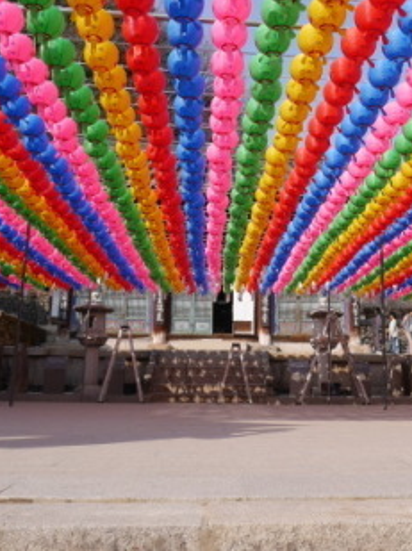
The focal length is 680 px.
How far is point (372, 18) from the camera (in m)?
5.141
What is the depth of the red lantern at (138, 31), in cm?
535.9
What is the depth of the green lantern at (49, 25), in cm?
530.9
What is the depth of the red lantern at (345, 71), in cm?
597.7
